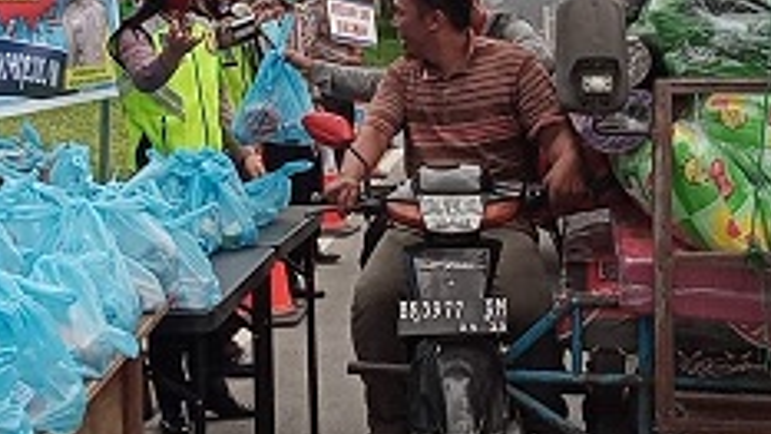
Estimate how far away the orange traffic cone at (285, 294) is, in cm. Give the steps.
Edge pixels: (284, 261), (288, 326)
Real span ≈ 35.2 cm
Span in the image = √((288 − 284)² + (326 − 261)²) = 65 px
Focal length ≈ 1540 px
Depth = focal length × real span ÷ span in the image = 1540 × 35.2 ÷ 65 = 834.0 cm
